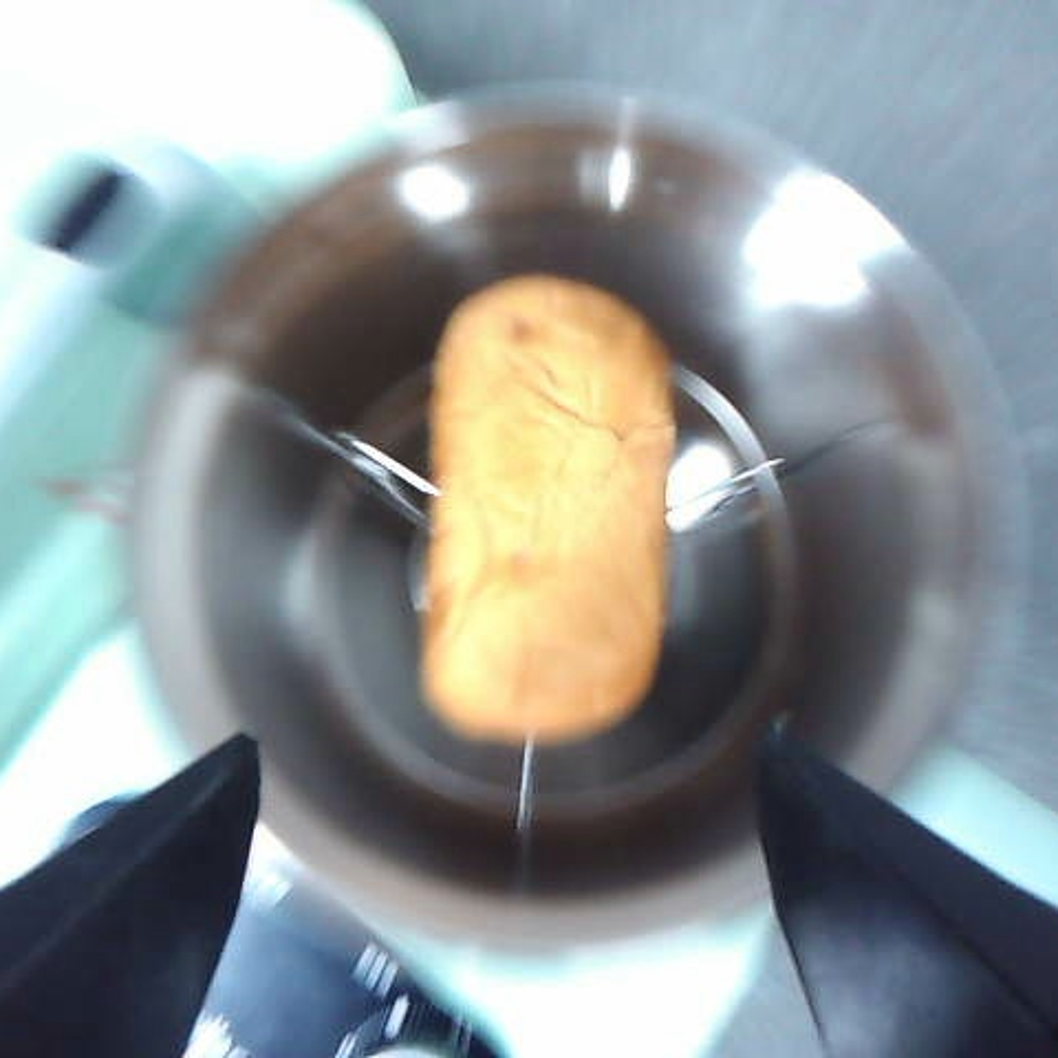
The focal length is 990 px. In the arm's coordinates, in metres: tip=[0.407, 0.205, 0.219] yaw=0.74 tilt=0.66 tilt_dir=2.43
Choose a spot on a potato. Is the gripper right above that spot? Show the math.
Potato: pixel (543, 503)
Going straight down, the gripper lands at: (541, 785)
Offset right in the picture ~ 0.001 m
Offset up in the picture ~ 0.046 m
Picture right, in the arm's axes = (cos(yaw), sin(yaw)) = (cos(0.74), sin(0.74)) = (0.738, 0.674)
Picture up, in the arm's axes = (-sin(yaw), cos(yaw)) = (-0.674, 0.738)
Move = offset right * picture right + offset up * picture up = 0.001 * (0.738, 0.674) + 0.046 * (-0.674, 0.738) = (-0.030, 0.035) m
New position = tip + move = (0.407, 0.205) + (-0.030, 0.035) = (0.377, 0.240) m
Distance to move = sqrt((-0.030)**2 + 0.035**2) = 0.046 m
Lined up (within 0.02 m)? 0.046 >= 0.02, so no
